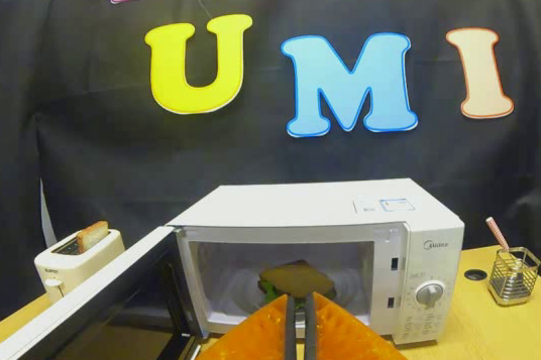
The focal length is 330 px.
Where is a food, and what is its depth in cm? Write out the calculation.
Location: (296, 281)
Endpoints: (259, 281), (330, 279)
Span in pixels = √((330 - 259)² + (281 - 279)²) = 71 px
True span ≈ 12.4 cm
Distance = focal length × true span / span in pixels = 330 × 12.4 / 71 = 57.6 cm
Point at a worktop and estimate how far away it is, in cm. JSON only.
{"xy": [535, 357], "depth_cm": 31.5}
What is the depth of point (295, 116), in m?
0.83
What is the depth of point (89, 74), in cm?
83.2
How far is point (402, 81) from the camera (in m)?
0.80
